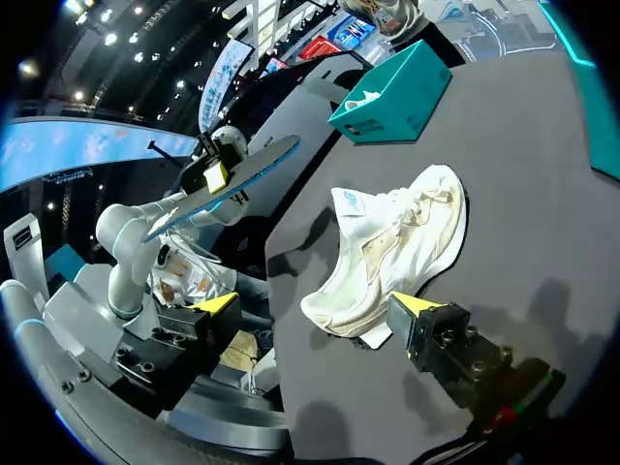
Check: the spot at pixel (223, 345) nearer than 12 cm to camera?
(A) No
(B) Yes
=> (B)
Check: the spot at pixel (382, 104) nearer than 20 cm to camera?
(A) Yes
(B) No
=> (B)
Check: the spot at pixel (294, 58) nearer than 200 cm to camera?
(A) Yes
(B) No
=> (B)
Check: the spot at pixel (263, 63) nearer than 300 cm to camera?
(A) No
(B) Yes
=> (A)
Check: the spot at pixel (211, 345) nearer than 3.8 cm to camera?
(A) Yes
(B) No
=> (B)
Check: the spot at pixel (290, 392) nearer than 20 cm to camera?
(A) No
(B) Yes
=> (A)
